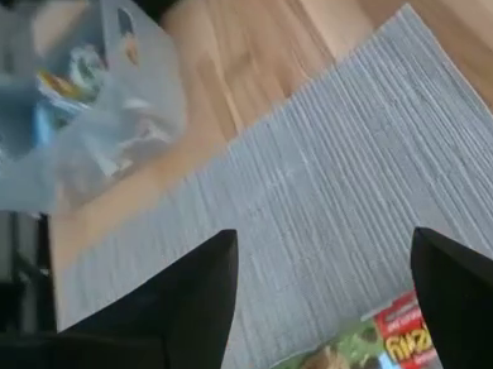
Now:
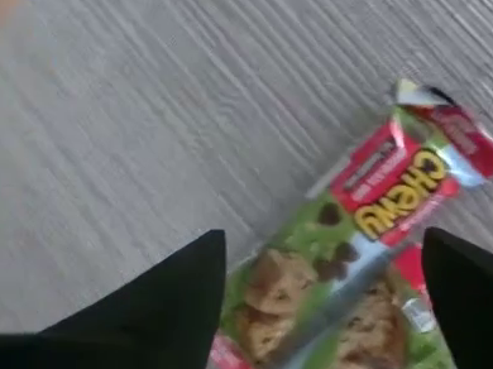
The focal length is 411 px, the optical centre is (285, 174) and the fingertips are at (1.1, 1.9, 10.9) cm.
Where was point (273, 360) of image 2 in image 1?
out of view
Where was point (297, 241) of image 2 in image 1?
[345, 347]
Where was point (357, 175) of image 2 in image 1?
[394, 314]
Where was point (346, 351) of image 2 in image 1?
out of view
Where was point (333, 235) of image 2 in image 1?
[368, 349]
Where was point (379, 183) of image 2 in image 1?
[406, 324]
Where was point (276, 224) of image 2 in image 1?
[335, 331]
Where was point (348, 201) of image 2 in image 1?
[384, 329]
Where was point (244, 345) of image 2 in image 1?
out of view
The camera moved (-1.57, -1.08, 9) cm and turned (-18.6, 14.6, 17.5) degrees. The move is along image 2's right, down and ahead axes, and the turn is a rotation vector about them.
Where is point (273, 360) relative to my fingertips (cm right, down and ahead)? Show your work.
In image 1: out of view, so can't triangulate
Depth by eye ≈ 15.7 cm
Right of the camera = (x - centre x) × depth / focal length = (273 - 285) × 15.7 / 411 = -0.5 cm
Down from the camera = (y - centre y) × depth / focal length = (360 - 174) × 15.7 / 411 = 7.1 cm
From the fingertips = (right, down, depth) - fingertips = (-0.5, 7.1, 15.7) - (1.1, 1.9, 10.9) = (-1.6, 5.2, 4.8) cm
Is that point where the fingertips would close? no
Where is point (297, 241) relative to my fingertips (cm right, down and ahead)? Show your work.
In image 1: (345, 347)
Lens distortion: small
With the camera's turn undone = (345, 347) rotated by (18.6, -14.6, -17.5) degrees = (266, 196)
Disparity in y = 196 - 241 = -45 px
Pixels from centre = 196 - 174 = 22 px
Depth = (focal length × move down - pixels from centre × move ahead) / disparity = (411 × (-1.08) - 22 × 9) / (-45) = (-443.88 - 198) / (-45) = -641.88 / (-45) = 14.3 cm
Right of the camera = (x - centre x) × depth / focal length = (297 - 285) × 14.3 / 411 = 0.4 cm
Down from the camera = (y - centre y) × depth / focal length = (241 - 174) × 14.3 / 411 = 2.3 cm
From the fingertips = (right, down, depth) - fingertips = (0.4, 2.3, 14.3) - (1.1, 1.9, 10.9) = (-0.7, 0.4, 3.4) cm
Is that point where the fingertips would close? no
